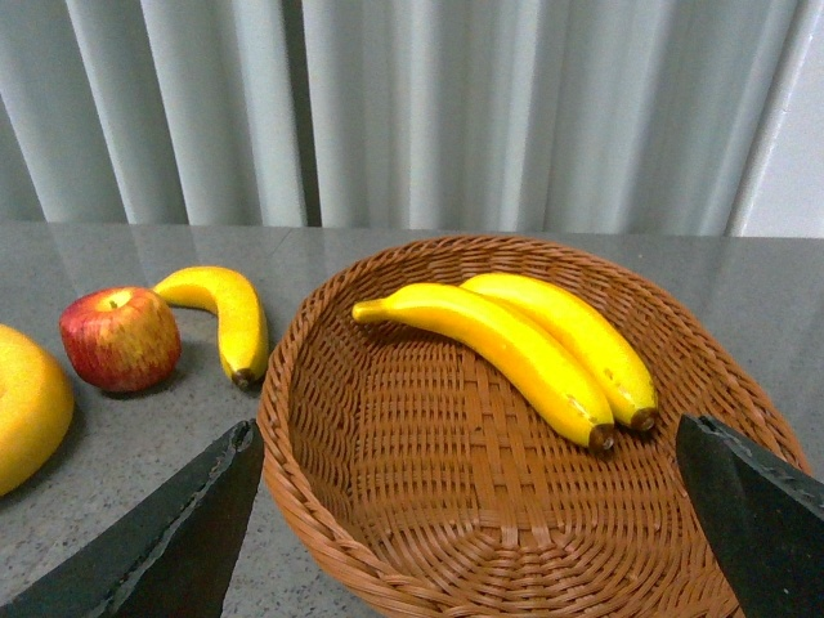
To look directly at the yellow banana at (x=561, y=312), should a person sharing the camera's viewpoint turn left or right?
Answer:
Right
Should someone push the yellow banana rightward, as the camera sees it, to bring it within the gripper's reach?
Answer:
No
